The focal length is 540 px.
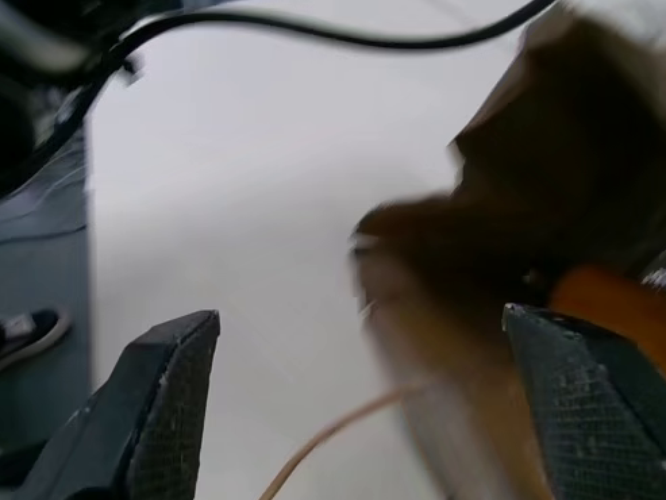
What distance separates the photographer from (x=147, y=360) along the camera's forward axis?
0.07m

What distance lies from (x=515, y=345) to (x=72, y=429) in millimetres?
77

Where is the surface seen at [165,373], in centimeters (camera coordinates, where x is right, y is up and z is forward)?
(-2.3, -1.7, 7.0)

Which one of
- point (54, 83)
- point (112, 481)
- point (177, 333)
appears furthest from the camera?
point (54, 83)

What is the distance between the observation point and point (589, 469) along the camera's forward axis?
72 mm

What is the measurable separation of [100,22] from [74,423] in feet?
0.58

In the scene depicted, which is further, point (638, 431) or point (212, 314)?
point (212, 314)

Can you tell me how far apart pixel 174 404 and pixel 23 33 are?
17.2cm

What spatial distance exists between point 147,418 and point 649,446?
0.06 meters

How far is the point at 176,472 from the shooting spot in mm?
71

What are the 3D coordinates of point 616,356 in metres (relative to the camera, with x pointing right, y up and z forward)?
(0.038, -0.014, 0.073)

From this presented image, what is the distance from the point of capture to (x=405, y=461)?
191mm

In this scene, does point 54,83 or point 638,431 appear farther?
point 54,83

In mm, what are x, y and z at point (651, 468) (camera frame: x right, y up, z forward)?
(36, -25, 60)

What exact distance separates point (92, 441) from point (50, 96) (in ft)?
0.60

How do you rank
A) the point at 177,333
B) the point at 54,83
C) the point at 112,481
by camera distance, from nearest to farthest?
the point at 112,481 < the point at 177,333 < the point at 54,83

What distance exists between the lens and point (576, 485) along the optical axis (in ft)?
0.25

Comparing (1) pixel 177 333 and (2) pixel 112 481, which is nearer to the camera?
(2) pixel 112 481

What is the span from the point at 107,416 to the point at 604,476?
64 millimetres

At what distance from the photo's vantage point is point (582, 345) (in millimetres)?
75

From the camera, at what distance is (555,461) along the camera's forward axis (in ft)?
0.27

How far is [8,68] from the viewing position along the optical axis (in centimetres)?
18.8

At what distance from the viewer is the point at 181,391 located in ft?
0.25
